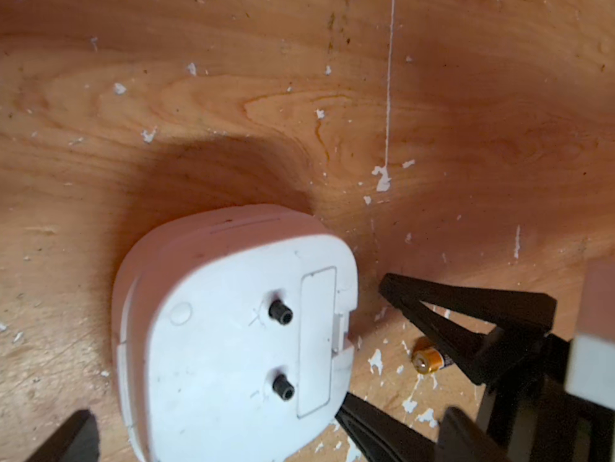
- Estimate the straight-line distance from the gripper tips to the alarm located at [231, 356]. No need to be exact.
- It's 2 inches.
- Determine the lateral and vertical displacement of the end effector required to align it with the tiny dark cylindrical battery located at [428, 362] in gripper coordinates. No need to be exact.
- The gripper should go 4 inches to the right and 5 inches down.
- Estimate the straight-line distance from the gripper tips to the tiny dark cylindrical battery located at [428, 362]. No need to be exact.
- It's 8 inches.
